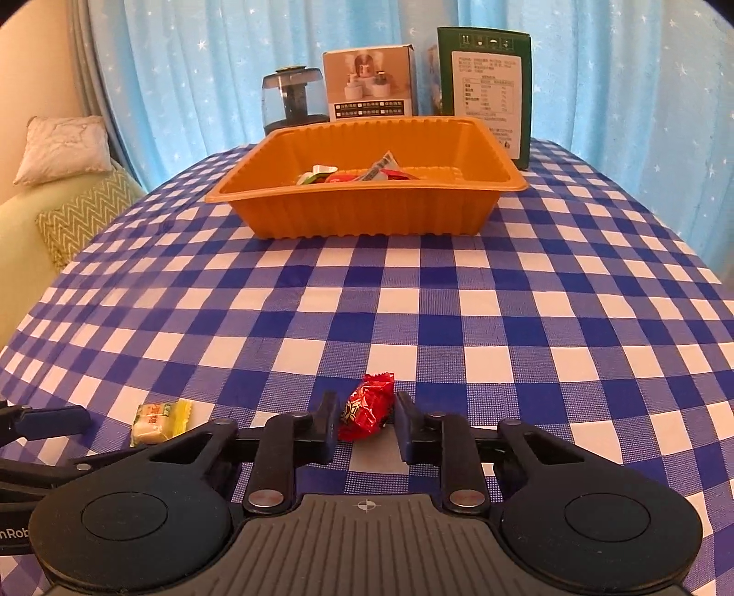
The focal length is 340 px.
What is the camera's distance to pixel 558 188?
369 millimetres

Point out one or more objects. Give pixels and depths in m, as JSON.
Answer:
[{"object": "orange ribbed plastic tray", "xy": [348, 215], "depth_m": 0.288}, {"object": "crinkly red foil-wrapped candy", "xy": [367, 406], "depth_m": 0.135}]

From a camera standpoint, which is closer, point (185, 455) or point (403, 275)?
point (185, 455)

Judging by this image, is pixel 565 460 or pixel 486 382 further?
pixel 486 382

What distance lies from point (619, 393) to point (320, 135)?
0.43m

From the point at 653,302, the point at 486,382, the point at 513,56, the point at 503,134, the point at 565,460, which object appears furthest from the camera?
the point at 503,134

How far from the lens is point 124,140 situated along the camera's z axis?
103.4 cm

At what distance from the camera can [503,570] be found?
0.125 ft

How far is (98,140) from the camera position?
3.028 ft

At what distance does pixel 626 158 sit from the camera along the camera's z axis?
0.56 meters

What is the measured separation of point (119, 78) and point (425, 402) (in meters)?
1.56

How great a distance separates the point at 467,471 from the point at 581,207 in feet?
1.24

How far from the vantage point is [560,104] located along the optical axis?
0.54 m

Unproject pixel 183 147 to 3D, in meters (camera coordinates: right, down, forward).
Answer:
(-0.680, -0.633, 1.033)

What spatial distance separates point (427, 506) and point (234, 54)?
1105 millimetres

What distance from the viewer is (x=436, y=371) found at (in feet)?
0.62

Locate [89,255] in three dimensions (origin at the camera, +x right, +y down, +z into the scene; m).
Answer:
(-0.400, -0.090, 0.369)

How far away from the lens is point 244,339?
222 mm
